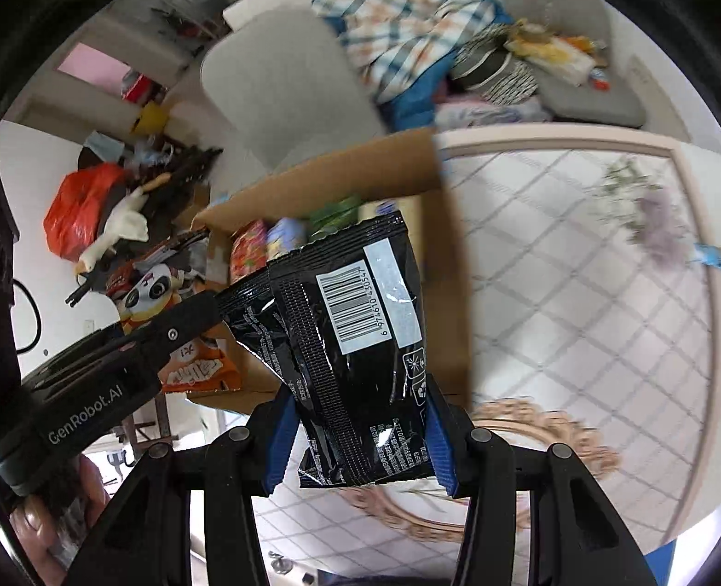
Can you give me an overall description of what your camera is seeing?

My gripper's blue-padded jaws are holding a shiny black packet with a barcode label over a table with a diamond-patterned top. An open cardboard box with colorful packages in it sits on the table. Around it are a grey chair, a pile of fabric and other items, and a cluttered area with a red plastic bag.

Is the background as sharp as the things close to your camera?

No, the background looks softer and blurrier than the nearby gripper and the item it holds.

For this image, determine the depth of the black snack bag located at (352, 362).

~9.5 cm

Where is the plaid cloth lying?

It is in a pile with other items next to the grey chair back, beyond the table.

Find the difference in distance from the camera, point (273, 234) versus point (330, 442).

~26.2 cm

